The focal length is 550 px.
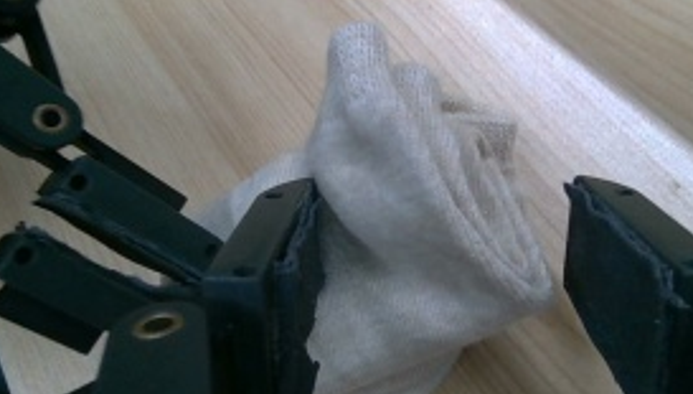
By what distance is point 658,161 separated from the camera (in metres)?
0.118

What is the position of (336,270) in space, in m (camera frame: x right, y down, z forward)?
(-0.001, 0.012, 0.091)

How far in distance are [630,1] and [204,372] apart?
0.134m

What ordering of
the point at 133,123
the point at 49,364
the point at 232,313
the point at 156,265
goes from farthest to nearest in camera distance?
the point at 133,123
the point at 49,364
the point at 156,265
the point at 232,313

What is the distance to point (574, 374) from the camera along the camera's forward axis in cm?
11.0

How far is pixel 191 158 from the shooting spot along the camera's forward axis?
16.3 cm

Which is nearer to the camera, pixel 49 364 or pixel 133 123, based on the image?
pixel 49 364

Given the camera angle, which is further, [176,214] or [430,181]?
[176,214]

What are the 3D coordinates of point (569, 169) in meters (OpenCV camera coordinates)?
(0.052, -0.007, 0.125)

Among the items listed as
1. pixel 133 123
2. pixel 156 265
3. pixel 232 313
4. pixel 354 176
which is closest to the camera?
pixel 232 313

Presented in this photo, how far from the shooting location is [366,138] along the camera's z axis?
0.272ft

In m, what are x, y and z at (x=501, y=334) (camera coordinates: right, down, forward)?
(0.034, 0.030, 0.118)

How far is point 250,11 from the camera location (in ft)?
0.576

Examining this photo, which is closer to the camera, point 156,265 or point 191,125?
point 156,265

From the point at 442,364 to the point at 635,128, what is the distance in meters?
0.070

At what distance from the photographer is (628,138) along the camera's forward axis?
0.123 metres

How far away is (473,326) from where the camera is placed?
86 millimetres

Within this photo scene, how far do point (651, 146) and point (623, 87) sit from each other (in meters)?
0.017

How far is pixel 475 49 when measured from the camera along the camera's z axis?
144mm

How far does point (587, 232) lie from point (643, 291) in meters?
0.018

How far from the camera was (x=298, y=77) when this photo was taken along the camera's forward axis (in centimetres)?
16.0
